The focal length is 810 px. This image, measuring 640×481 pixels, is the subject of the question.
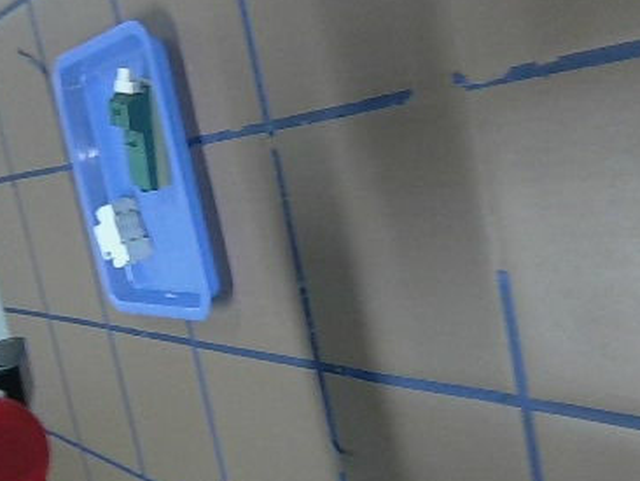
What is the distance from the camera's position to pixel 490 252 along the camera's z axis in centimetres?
60.4

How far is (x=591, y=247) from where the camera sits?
1.770ft

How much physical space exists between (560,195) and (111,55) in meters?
0.54

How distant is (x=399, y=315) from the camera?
0.69 meters

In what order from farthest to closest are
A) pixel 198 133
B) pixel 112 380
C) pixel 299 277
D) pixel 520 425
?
pixel 112 380 > pixel 198 133 > pixel 299 277 > pixel 520 425

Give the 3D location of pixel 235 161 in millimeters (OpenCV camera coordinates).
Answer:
(-84, -78, 800)

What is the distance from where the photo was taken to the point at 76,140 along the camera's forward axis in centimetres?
98.2

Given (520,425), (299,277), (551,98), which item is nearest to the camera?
(551,98)

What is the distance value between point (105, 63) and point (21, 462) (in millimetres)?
651

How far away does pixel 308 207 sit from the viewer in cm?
74.6

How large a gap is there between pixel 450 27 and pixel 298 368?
380mm

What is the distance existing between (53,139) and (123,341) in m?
0.28

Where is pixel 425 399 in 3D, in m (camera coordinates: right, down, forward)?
(0.089, 0.134, 0.692)

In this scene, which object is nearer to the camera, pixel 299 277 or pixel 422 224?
pixel 422 224

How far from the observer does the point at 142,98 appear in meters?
0.86

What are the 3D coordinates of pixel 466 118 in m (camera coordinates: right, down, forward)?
(0.104, -0.087, 0.587)

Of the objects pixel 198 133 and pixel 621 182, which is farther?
pixel 198 133

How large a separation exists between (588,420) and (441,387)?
5.15 inches

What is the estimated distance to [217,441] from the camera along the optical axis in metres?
0.97

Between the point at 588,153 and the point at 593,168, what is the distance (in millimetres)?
10

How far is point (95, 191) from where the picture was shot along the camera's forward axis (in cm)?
99.6

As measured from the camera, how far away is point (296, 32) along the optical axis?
2.284 ft
